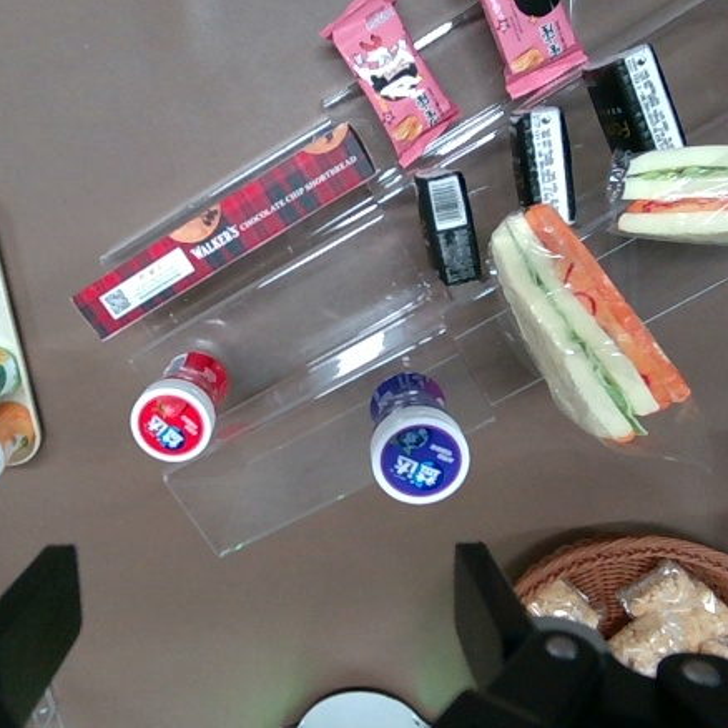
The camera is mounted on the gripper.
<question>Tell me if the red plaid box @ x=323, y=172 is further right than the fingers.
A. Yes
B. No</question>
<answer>A. Yes</answer>
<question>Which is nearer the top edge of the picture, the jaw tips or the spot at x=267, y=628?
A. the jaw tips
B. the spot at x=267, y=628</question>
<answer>A. the jaw tips</answer>
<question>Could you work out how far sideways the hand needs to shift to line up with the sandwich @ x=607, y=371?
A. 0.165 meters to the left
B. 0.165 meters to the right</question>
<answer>B. 0.165 meters to the right</answer>
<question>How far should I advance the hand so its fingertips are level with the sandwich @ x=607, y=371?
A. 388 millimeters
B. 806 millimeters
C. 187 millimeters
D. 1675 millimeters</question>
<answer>C. 187 millimeters</answer>
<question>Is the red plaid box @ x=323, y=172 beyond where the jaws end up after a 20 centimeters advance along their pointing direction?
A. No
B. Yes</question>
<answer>B. Yes</answer>
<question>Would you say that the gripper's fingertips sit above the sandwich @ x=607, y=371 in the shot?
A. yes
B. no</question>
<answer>B. no</answer>
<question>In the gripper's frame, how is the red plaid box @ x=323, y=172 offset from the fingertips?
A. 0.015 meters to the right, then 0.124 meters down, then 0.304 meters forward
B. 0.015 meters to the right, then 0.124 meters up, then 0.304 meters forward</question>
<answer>B. 0.015 meters to the right, then 0.124 meters up, then 0.304 meters forward</answer>
